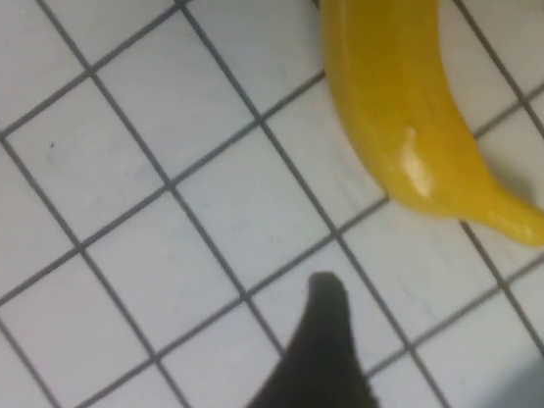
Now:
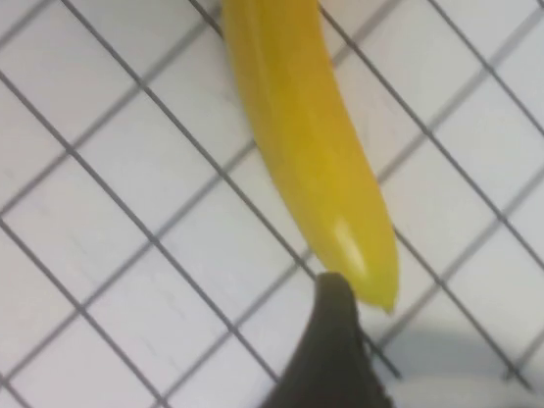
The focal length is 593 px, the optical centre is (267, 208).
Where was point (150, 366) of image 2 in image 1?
[401, 314]
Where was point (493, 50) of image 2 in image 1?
out of view
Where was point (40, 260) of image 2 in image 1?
[301, 179]
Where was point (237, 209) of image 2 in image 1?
[531, 153]
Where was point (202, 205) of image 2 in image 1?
[490, 143]
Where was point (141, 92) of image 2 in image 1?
out of view
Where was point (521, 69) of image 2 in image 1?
out of view
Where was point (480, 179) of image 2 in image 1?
out of view
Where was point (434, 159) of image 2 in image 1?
out of view
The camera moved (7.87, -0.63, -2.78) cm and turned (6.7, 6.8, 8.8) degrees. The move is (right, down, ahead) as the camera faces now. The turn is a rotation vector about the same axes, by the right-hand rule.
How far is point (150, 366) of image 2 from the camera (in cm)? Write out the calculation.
Match in image 1: (401, 314)
Lens distortion: small
Without the rotation = (401, 314) rotated by (-6.7, -6.8, -8.8) degrees = (351, 367)
Shift in x = 351 - 150 = 201 px
Pixels from centre = 351 - 267 = 84 px
Depth = (focal length × move right - pixels from centre × move ahead) / shift = (593 × 7.87 - 84 × (-2.78)) / 201 = (4666.91 - (-233.52)) / 201 = 4900.43 / 201 = 24.4 cm
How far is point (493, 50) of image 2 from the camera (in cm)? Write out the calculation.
Match in image 1: out of view, so can't triangulate
Depth ≈ 27.1 cm
